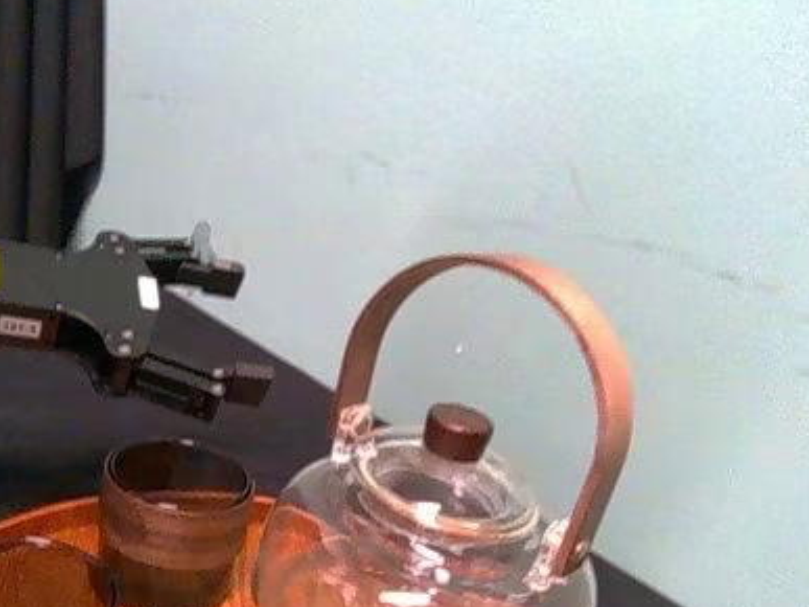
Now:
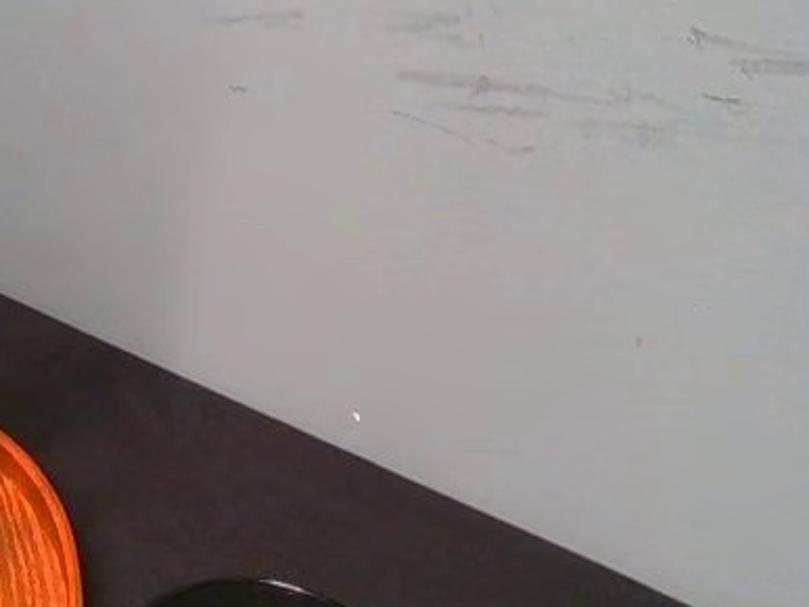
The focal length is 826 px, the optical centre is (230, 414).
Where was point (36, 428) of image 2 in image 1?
out of view
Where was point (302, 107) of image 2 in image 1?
out of view
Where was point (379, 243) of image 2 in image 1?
out of view
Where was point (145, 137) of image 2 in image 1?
[683, 387]
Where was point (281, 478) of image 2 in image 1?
out of view
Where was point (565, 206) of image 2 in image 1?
out of view
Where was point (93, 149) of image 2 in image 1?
hidden
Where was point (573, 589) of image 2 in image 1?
out of view
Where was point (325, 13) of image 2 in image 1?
out of view
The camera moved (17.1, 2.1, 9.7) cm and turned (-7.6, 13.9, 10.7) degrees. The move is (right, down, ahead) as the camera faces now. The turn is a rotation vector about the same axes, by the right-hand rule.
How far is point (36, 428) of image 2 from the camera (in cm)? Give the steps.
Match in image 1: out of view, so can't triangulate
Depth ≈ 38.6 cm
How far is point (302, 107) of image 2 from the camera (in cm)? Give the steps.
Match in image 1: out of view, so can't triangulate
Depth ≈ 35.2 cm
